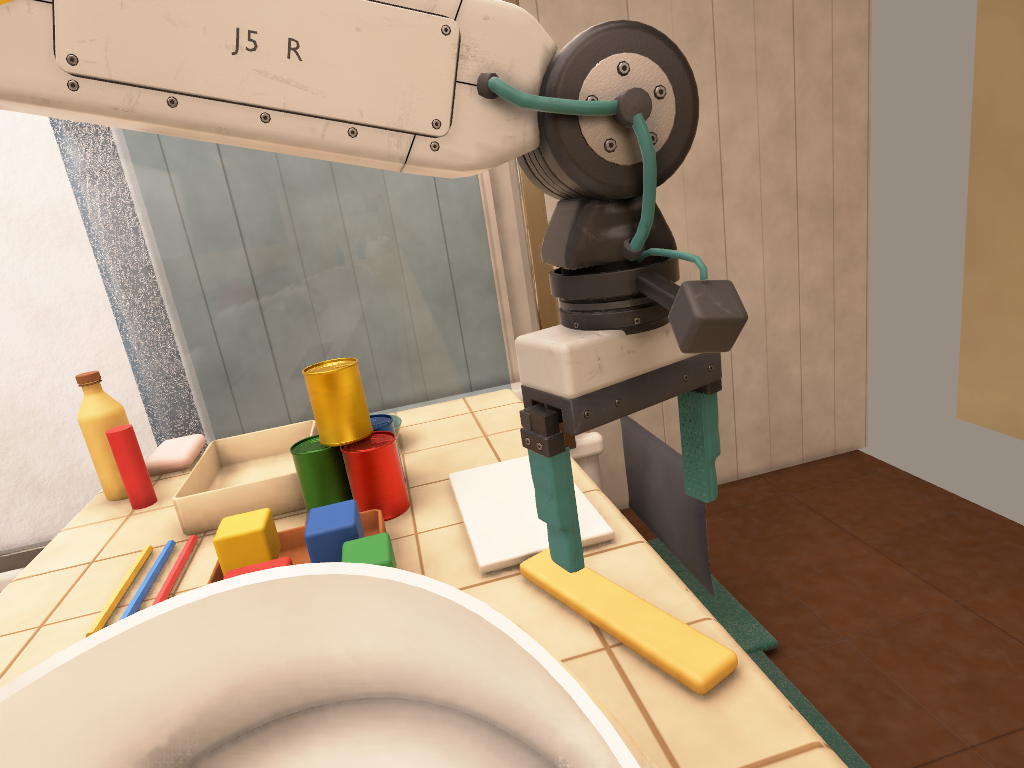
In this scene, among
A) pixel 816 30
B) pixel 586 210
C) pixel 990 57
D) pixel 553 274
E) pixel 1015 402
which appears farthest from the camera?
pixel 1015 402

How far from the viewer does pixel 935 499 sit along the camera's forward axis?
2.207 metres

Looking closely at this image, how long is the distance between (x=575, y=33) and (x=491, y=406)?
5.004ft

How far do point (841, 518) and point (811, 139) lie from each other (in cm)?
135.3

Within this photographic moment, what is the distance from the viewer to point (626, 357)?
0.328 metres

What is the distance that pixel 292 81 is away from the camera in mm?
262

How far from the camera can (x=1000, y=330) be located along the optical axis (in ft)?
8.258

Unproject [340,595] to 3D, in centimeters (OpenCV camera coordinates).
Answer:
(-9.8, 12.1, 36.0)

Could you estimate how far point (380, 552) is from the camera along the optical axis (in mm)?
505

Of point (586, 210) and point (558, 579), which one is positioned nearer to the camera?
point (586, 210)

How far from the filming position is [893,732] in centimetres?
136.4

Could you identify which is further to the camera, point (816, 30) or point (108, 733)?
point (816, 30)

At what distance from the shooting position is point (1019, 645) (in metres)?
1.538

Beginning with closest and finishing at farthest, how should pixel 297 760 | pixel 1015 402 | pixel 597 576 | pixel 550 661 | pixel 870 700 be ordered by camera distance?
1. pixel 550 661
2. pixel 297 760
3. pixel 597 576
4. pixel 870 700
5. pixel 1015 402

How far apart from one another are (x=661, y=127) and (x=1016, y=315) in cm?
286.5

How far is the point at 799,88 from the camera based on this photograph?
87.27 inches

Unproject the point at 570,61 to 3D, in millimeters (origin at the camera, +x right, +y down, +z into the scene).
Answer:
(26, -141, 276)

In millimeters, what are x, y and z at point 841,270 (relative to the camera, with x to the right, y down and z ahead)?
(1273, -438, 2432)

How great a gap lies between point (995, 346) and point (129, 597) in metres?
3.053

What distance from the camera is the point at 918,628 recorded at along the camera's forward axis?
164.1cm

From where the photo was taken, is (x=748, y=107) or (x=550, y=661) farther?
(x=748, y=107)

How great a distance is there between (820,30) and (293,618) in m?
2.563

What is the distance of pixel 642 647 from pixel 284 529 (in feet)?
1.474
